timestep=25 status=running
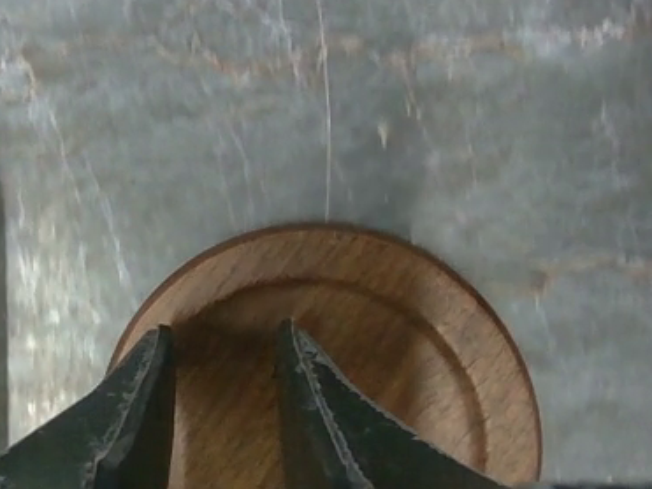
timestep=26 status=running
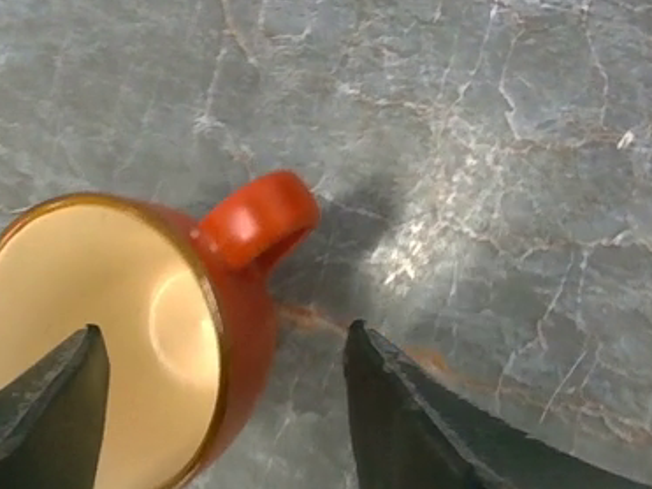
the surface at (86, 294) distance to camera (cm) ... 15.7
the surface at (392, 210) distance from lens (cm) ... 18.2
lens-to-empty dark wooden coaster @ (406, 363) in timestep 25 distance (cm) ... 15.5
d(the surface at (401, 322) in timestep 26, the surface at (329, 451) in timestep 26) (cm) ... 3.7
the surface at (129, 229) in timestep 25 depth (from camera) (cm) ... 15.9
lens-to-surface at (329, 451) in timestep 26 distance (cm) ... 18.9
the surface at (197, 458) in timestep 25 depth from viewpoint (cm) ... 15.5
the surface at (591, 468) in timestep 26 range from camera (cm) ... 8.6
